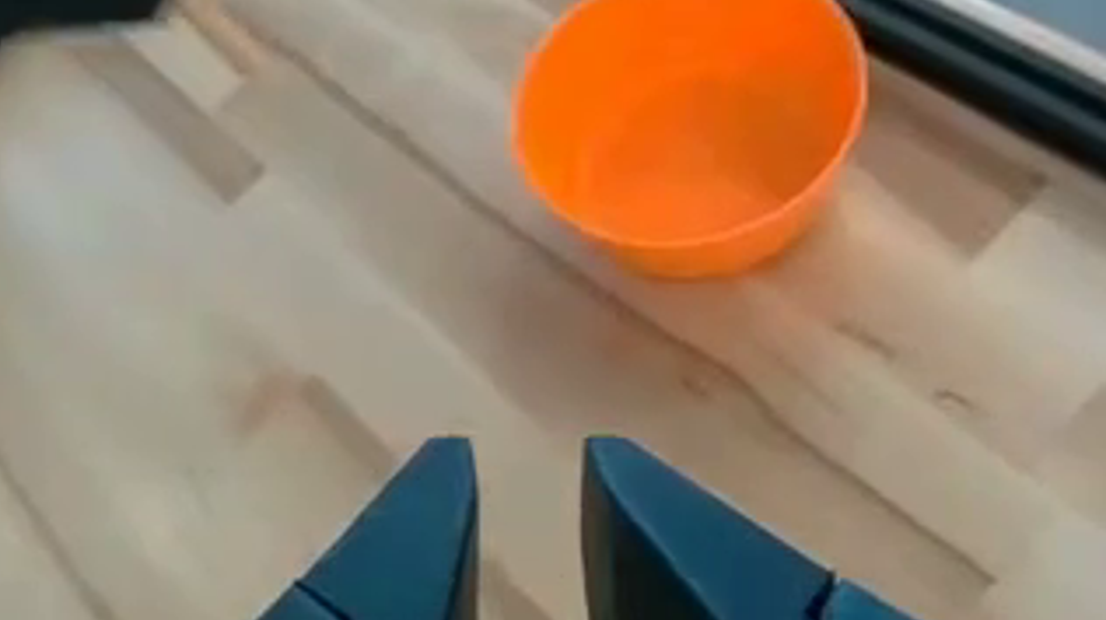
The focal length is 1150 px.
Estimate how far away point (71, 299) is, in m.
0.504
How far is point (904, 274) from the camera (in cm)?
37.8
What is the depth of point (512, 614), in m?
0.371
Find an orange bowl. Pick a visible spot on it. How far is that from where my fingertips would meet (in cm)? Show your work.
Where the fingertips would meet: pixel (551, 502), depth ≈ 10.9 cm
Orange bowl: pixel (694, 96), depth ≈ 43.5 cm
Ahead = object depth - fingertip depth = 43.5 - 10.9 = 32.6 cm
Right of the fingertips ≈ 8.6 cm
Down from the fingertips ≈ -9.9 cm
Total distance = √(ahead² + right² + down²) = √(32.6² + 8.6² + (-9.9)²) = 35.1 cm
